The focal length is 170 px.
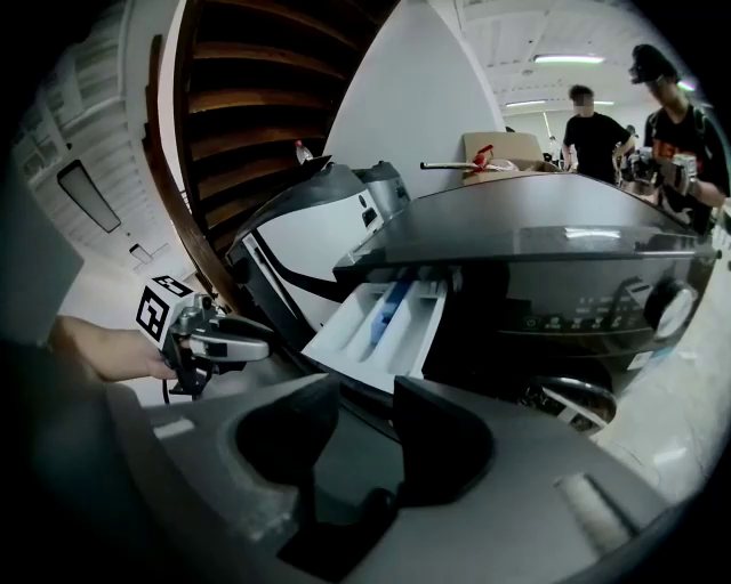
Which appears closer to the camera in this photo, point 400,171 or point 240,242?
point 240,242

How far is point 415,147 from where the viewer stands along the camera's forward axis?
3.794ft

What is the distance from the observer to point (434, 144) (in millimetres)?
1079

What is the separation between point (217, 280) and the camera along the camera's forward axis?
3.756 feet

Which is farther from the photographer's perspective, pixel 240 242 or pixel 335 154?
pixel 335 154

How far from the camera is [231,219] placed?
3.878 ft

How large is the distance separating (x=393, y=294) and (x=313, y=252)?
1.226 feet

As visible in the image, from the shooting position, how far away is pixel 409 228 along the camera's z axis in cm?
32.4

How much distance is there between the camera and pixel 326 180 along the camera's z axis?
0.491 meters

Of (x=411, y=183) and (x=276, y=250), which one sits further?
(x=411, y=183)

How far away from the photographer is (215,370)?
20.9cm

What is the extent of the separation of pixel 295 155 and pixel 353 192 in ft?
4.387

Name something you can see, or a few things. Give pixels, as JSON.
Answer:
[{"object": "drawer", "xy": [378, 331]}]

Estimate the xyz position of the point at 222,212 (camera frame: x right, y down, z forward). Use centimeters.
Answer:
(-115.0, -63.6, 107.9)

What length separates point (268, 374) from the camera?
4.895 ft

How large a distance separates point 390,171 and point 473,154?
2.061 ft

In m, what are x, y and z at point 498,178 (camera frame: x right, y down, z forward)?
(0.565, -0.478, 0.538)

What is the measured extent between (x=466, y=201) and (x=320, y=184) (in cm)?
42.1
